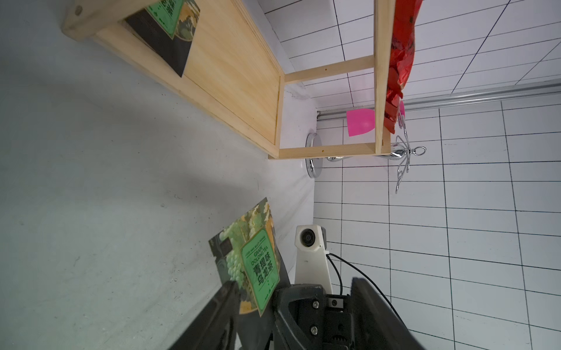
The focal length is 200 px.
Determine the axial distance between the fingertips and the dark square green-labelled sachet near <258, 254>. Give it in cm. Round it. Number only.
5
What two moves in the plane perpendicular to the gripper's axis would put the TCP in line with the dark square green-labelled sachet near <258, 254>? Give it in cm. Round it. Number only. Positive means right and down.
(-2, 3)
